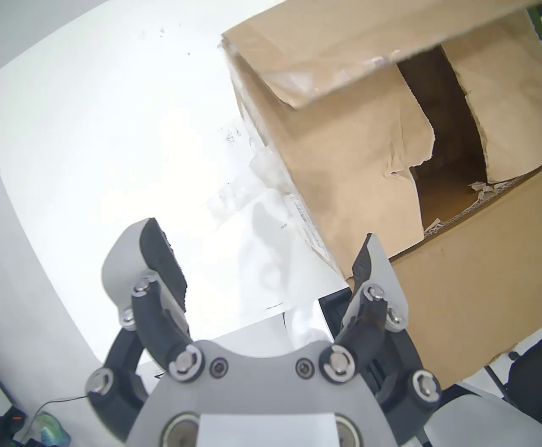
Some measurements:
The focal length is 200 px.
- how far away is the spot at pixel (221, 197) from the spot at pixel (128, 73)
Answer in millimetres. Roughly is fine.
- 240 mm
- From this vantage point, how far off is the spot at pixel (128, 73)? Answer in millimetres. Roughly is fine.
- 298 mm, roughly.
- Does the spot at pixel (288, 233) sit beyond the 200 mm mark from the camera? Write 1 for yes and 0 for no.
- 1
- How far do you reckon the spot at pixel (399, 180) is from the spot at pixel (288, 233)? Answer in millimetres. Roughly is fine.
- About 199 mm apart.
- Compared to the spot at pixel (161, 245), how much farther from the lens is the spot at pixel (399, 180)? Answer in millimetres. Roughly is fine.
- Just about 63 mm.
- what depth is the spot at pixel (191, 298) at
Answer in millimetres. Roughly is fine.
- Somewhere near 358 mm.
